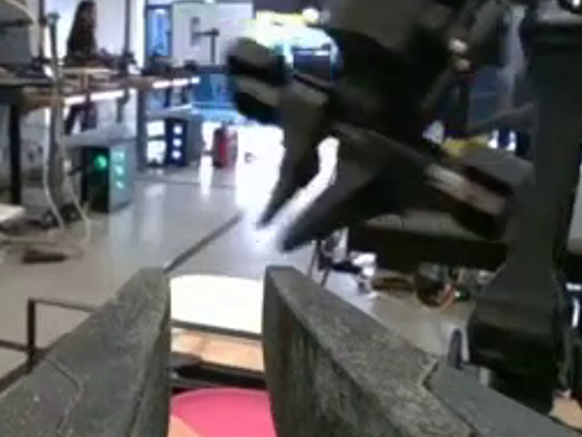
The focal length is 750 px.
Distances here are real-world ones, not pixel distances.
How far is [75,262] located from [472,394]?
389.5 centimetres

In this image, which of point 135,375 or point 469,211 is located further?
point 469,211

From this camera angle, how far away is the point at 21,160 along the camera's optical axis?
442.1 centimetres

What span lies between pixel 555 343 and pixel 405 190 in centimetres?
34.0

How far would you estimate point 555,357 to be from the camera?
0.70m

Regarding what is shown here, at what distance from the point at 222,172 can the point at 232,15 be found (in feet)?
4.04

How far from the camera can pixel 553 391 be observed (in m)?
0.72

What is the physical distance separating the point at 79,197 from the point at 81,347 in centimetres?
491.0

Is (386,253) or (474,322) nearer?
(474,322)

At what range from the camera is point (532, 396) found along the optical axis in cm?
72.6

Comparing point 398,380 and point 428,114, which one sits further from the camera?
point 428,114

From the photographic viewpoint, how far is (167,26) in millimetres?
5226

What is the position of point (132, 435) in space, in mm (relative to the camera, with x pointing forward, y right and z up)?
(64, -14, -19)

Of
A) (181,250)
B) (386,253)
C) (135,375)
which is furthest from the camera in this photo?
(181,250)

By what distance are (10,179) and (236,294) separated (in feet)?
10.38

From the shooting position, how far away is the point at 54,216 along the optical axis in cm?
420.7

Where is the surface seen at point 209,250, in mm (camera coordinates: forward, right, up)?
(4109, -463, -176)

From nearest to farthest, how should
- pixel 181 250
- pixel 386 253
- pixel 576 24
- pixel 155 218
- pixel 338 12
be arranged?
pixel 338 12 → pixel 576 24 → pixel 386 253 → pixel 181 250 → pixel 155 218

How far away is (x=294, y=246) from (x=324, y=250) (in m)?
0.75

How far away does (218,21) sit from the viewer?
5284 millimetres

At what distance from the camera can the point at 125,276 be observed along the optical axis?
366.5 cm

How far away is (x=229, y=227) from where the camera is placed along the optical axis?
460.7 centimetres

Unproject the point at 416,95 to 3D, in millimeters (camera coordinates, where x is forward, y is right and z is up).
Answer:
(417, 65, 66)
